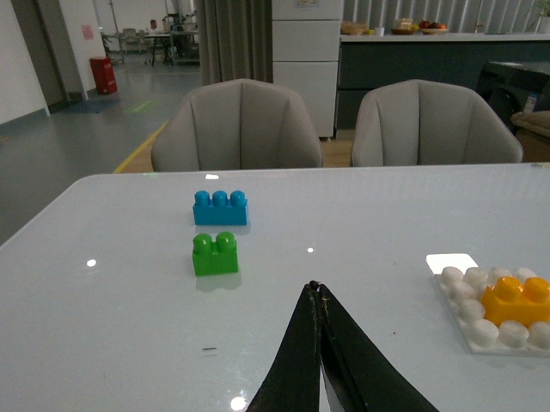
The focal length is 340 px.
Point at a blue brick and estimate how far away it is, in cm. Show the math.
Location: (216, 210)
Edge pixels: (193, 208), (247, 208)
Span in pixels = 247 - 193 = 54 px
True span ≈ 9.6 cm
Distance from the camera = focal length * true span / span in pixels = 340 * 9.6 / 54 = 60.4 cm
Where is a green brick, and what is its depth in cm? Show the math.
Location: (215, 257)
Edge pixels: (192, 255), (237, 251)
Span in pixels = sqrt((237 - 192)^2 + (255 - 251)^2) = 45 px
True span ≈ 6.3 cm
Distance from the camera = focal length * true span / span in pixels = 340 * 6.3 / 45 = 47.6 cm
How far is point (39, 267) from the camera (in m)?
0.54
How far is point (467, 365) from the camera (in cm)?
37.0
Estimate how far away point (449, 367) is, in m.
0.37
